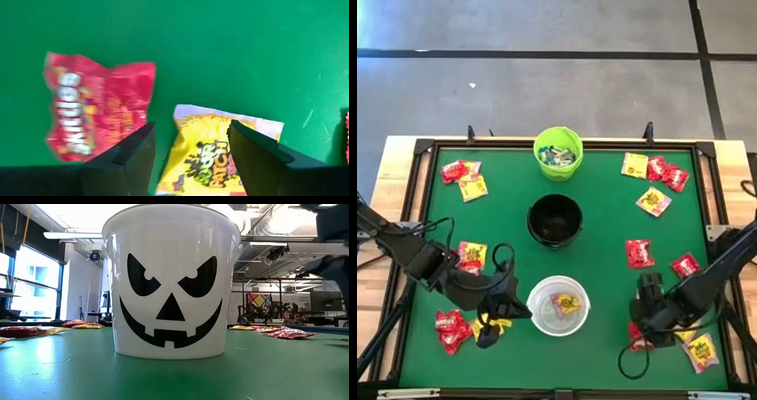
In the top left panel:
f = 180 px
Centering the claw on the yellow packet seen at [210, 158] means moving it 12 mm to the right and 28 mm down.
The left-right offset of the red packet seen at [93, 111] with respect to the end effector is 63 mm to the left.
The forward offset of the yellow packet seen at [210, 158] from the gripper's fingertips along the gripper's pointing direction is 5 mm.
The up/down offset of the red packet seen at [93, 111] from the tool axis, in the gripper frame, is 9 mm up.
